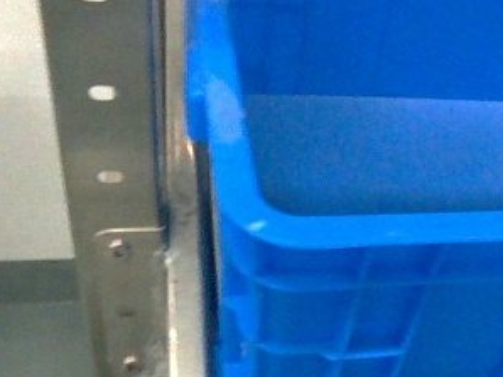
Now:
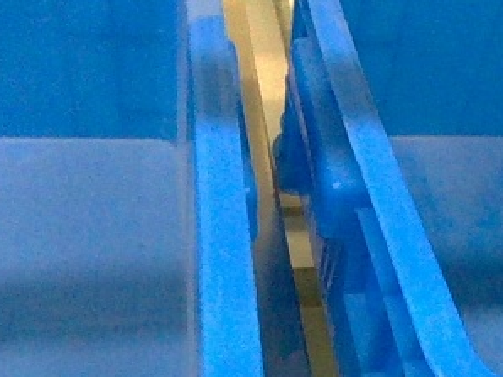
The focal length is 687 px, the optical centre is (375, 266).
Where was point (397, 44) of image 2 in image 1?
[306, 8]
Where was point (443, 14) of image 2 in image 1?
out of view
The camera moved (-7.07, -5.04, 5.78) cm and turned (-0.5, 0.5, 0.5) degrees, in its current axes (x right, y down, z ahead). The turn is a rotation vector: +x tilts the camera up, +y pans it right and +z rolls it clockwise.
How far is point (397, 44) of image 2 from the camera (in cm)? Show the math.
Same point in image 1: (306, 8)
Lens distortion: small
Without the rotation = (306, 8) rotated by (0.5, -0.5, -0.5) degrees = (297, 2)
Disparity in x = 297 - 397 = -100 px
Pixels from centre = 297 - 375 = -78 px
Depth = (focal length · move right - pixels from centre · move ahead) / disparity = (687 · (-7.07) - (-78) · 5.78) / (-100) = (-4857.09 - (-450.84)) / (-100) = -4406.25 / (-100) = 44.1 cm
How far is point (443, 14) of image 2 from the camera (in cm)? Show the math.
Same point in image 1: out of view, so can't triangulate
Estimated depth ≈ 43.0 cm
